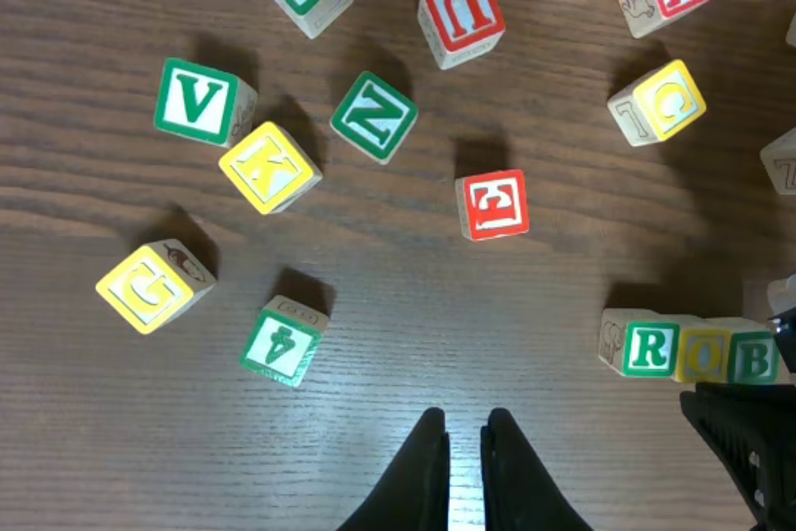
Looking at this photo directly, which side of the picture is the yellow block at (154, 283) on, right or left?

Left

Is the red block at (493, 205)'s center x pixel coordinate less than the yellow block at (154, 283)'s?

No

